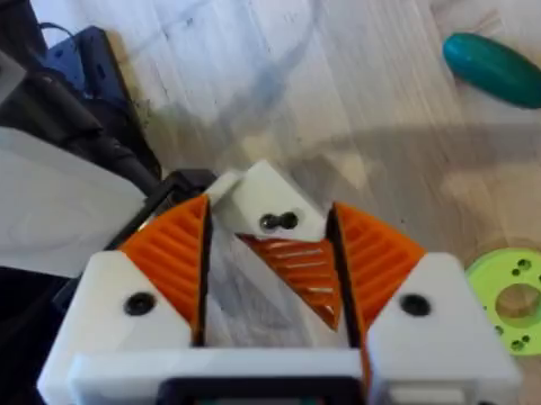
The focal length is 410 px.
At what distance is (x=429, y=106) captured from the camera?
0.347m

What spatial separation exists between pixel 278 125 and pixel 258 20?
3.78 inches

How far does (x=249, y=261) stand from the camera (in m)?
0.412

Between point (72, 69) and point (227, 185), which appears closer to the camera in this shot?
point (227, 185)

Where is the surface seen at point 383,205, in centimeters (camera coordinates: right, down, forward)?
(10.1, 0.3, 36.9)

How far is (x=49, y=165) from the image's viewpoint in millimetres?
167

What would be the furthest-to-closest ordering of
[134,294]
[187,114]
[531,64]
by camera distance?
[187,114]
[531,64]
[134,294]

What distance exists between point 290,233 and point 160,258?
0.268ft

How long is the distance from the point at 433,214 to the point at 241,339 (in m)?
0.226

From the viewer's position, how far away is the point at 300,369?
9.8cm

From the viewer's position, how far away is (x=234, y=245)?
41.3cm

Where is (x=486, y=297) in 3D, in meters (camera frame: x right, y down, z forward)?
(0.178, 0.079, 0.341)

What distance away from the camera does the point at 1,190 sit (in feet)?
0.522

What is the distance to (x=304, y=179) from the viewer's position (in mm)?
384

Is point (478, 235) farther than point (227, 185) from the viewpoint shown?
Yes

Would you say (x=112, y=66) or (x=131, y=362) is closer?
(x=131, y=362)

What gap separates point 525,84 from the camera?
1.001 feet

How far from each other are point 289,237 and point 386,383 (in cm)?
11.0

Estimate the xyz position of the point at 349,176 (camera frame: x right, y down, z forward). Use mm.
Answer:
(72, -24, 372)

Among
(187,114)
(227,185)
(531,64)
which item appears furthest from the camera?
(187,114)

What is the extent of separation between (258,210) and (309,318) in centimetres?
22.9

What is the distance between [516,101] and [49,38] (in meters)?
0.447

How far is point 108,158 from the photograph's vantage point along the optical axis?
22.8cm
